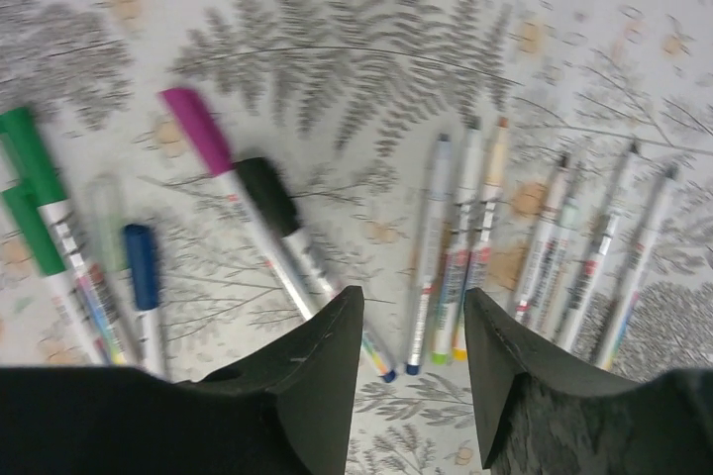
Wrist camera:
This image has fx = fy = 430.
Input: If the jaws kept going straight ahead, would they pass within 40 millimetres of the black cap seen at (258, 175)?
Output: no
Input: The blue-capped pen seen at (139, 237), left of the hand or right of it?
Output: That's left.
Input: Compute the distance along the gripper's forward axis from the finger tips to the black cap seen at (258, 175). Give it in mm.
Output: 70 millimetres.
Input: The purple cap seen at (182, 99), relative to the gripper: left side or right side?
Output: For the purple cap seen at (182, 99), it's left.
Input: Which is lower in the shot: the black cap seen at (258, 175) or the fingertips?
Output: In the shot, the fingertips appear lower than the black cap seen at (258, 175).
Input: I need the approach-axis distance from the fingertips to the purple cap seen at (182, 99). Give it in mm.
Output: I'd say 86 millimetres.
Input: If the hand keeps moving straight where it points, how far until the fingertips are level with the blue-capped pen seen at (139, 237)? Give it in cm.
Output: Approximately 4.7 centimetres.
